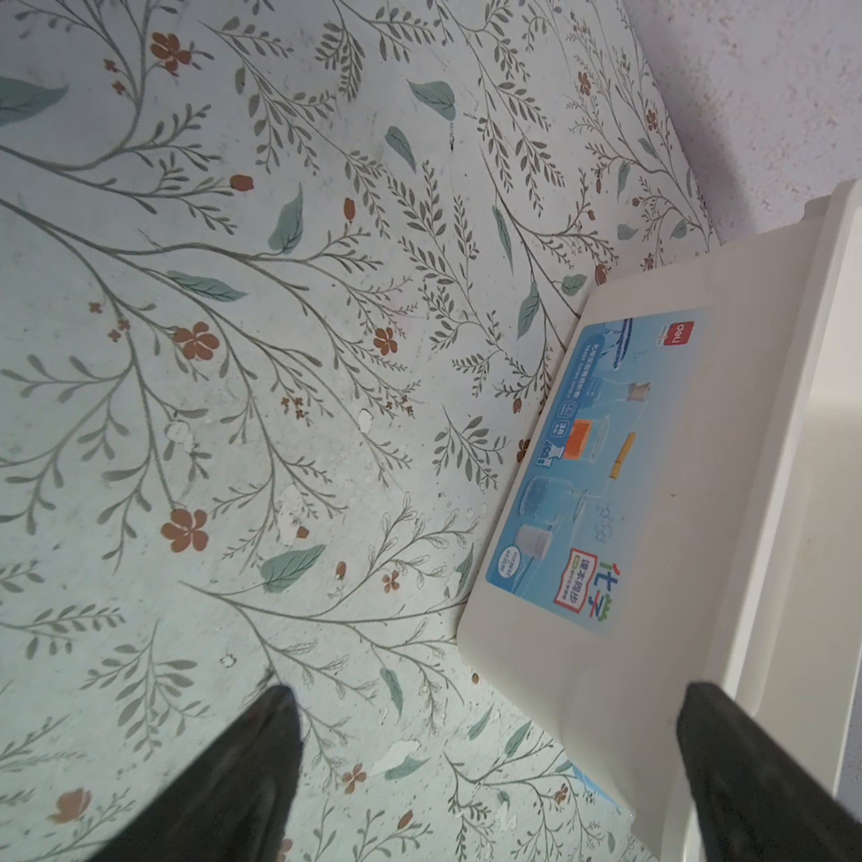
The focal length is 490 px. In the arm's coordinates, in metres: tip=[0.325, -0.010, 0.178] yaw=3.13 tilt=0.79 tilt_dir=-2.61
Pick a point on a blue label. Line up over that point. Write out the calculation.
Blue label: pixel (570, 535)
Spot straight below the gripper: (241, 526)
Error right in the picture ≈ 0.150 m
Error up in the picture ≈ -0.018 m
Picture right, in the arm's axes = (cos(yaw), sin(yaw)) = (cos(3.13), sin(3.13)) = (-1.000, 0.012)
Picture up, in the arm's axes = (-sin(yaw), cos(yaw)) = (-0.012, -1.000)
Move = error right × picture right + error up × picture up = 0.150 × (-1.000, 0.012) + (-0.018) × (-0.012, -1.000) = (-0.150, 0.020) m
Goal = tip + move = (0.325, -0.010) + (-0.150, 0.020) = (0.175, 0.010) m
Length of the move = √((-0.150)² + 0.020²) = 0.151 m
Lined up to begin with (within 0.02 m)? 0.151 ≥ 0.02, so no
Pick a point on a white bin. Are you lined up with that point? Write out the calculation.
White bin: pixel (681, 559)
Spot straight below the gripper: (241, 526)
Error right in the picture ≈ 0.147 m
Error up in the picture ≈ -0.013 m
Picture right, in the arm's axes = (cos(yaw), sin(yaw)) = (cos(3.13), sin(3.13)) = (-1.000, 0.012)
Picture up, in the arm's axes = (-sin(yaw), cos(yaw)) = (-0.012, -1.000)
Move = error right × picture right + error up × picture up = 0.147 × (-1.000, 0.012) + (-0.013) × (-0.012, -1.000) = (-0.147, 0.015) m
Goal = tip + move = (0.325, -0.010) + (-0.147, 0.015) = (0.178, 0.005) m
Length of the move = √((-0.147)² + 0.015²) = 0.148 m
Lined up (within 0.02 m)? 0.148 ≥ 0.02, so no
